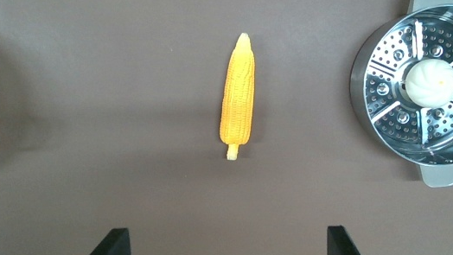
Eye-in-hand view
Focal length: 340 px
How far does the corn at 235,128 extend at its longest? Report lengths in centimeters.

It's 20.7 cm long.

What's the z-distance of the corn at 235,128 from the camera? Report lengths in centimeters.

The corn at 235,128 sits about 53.7 cm away.

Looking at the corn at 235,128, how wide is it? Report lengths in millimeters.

Maybe 46 mm.

